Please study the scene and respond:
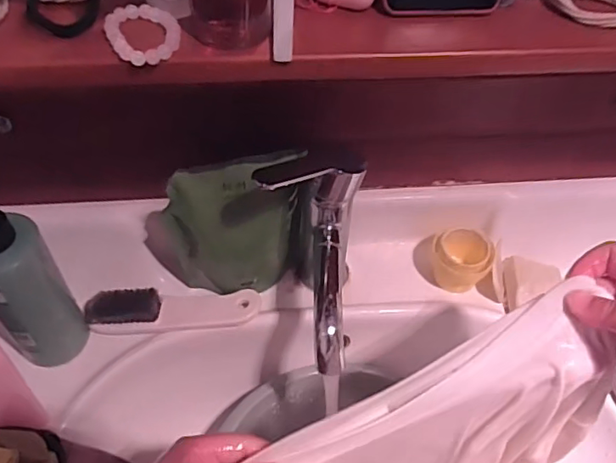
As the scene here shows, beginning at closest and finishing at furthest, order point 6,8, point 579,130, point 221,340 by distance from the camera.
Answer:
point 6,8 → point 579,130 → point 221,340

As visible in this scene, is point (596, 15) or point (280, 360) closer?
point (596, 15)

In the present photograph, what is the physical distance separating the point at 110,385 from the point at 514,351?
37.0 centimetres

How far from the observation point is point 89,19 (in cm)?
32.9

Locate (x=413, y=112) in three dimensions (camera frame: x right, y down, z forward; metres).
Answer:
(0.095, -0.107, 0.495)

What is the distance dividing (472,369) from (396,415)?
5.7cm

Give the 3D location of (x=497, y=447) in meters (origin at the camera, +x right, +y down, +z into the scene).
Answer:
(0.138, 0.157, 0.395)

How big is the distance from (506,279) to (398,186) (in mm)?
154

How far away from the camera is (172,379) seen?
55.0 cm

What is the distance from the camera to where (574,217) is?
1.908 ft

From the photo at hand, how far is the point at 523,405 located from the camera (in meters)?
0.347

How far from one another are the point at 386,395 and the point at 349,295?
8.48 inches

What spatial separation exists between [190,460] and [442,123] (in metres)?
0.349

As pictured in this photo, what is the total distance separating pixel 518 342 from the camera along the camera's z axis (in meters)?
0.333

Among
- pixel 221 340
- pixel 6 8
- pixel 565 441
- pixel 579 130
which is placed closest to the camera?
pixel 6 8

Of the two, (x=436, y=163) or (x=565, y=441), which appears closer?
(x=565, y=441)

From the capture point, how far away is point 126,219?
543 mm

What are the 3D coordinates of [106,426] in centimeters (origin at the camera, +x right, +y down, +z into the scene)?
(-19.2, 18.6, 52.5)

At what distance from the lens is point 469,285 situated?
21.56 inches

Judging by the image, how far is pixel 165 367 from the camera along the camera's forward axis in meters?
0.544

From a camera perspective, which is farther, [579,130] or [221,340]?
[221,340]

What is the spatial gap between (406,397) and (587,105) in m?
0.318

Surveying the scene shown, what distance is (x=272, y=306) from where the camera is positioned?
553 millimetres
